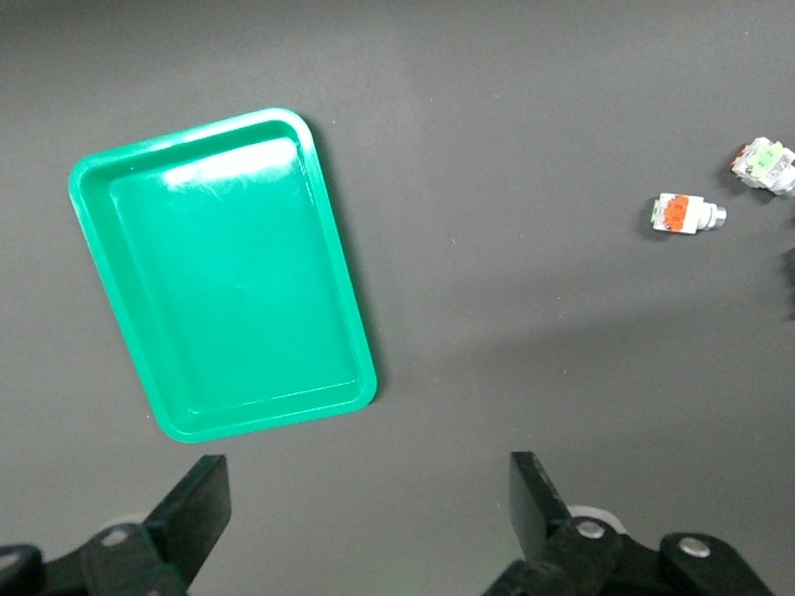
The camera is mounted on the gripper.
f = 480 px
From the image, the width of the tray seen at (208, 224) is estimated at 26 centimeters.
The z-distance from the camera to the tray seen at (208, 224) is 53 centimeters.
